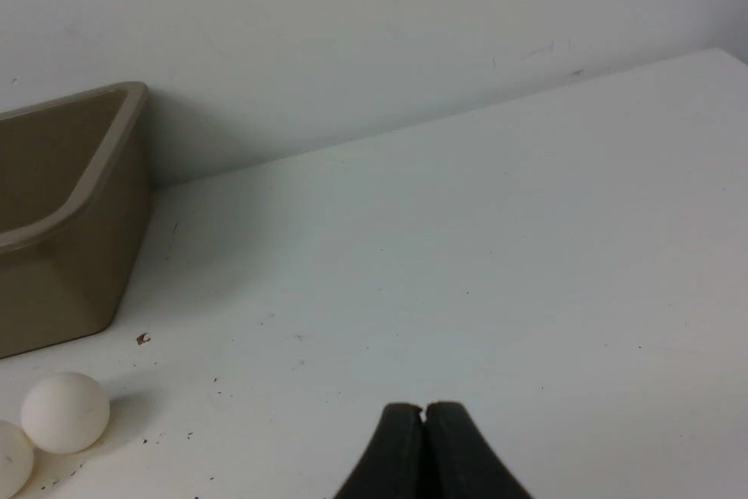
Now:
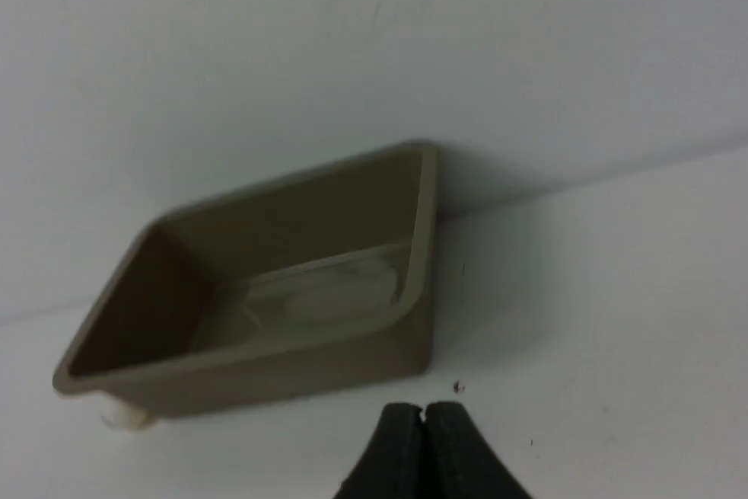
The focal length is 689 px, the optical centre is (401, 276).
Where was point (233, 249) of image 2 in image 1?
out of view
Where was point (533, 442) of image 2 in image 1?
[220, 375]
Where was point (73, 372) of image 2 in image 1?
out of view
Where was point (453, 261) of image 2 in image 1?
[165, 223]
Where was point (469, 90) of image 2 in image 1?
[179, 32]
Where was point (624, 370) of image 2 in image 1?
[328, 298]
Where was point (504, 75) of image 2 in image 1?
[216, 17]
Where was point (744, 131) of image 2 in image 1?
[459, 100]
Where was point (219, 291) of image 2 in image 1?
out of view
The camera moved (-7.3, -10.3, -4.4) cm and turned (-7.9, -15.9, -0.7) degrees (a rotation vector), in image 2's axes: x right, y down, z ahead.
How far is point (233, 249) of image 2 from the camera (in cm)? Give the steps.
Same point in image 1: out of view, so can't triangulate
Estimated depth ≈ 66.7 cm
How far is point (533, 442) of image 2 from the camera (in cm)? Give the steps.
Same point in image 1: (220, 375)
Lens distortion: small
With the camera's turn undone = (220, 375) rotated by (7.9, 15.9, 0.7) degrees = (416, 276)
Shift in y = 276 - 442 = -166 px
Pixels from centre = 276 - 276 = 0 px
Depth = (focal length · move down - pixels from centre · move ahead) / shift = (689 · (-10.3) - 0 · (-4.4)) / (-166) = (-7096.7 - 0) / (-166) = -7096.7 / (-166) = 42.8 cm
